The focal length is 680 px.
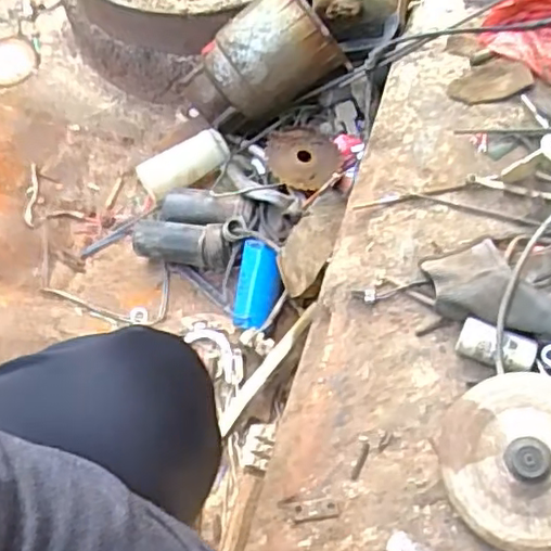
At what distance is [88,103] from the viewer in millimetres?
1068

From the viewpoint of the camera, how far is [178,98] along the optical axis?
102.5 cm

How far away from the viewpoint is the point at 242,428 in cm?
79.3

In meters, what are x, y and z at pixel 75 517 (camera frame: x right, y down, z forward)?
(-0.081, 0.098, 0.285)

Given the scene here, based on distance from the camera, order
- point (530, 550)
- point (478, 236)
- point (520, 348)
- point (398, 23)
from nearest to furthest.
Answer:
point (530, 550) < point (520, 348) < point (478, 236) < point (398, 23)

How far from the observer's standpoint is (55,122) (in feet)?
3.499

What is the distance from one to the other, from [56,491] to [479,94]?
67.1 centimetres

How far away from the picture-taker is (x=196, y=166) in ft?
3.018

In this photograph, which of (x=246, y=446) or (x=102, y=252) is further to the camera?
(x=102, y=252)

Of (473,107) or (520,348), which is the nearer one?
(520,348)

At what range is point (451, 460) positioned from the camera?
601 millimetres

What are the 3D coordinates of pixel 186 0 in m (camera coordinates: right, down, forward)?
(-0.132, -0.406, 0.991)

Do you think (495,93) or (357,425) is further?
(495,93)

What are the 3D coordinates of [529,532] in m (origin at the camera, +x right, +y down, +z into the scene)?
(0.209, 0.210, 0.562)

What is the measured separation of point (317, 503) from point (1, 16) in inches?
39.26

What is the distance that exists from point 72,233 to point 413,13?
1.850 feet

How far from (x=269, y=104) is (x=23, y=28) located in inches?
20.90

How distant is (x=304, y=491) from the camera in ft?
2.069

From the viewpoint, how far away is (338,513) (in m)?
0.616

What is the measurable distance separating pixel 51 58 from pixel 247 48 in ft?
1.409

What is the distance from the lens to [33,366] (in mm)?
371

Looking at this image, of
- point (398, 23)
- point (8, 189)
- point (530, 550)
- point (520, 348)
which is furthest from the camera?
point (8, 189)

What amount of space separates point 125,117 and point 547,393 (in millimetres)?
743
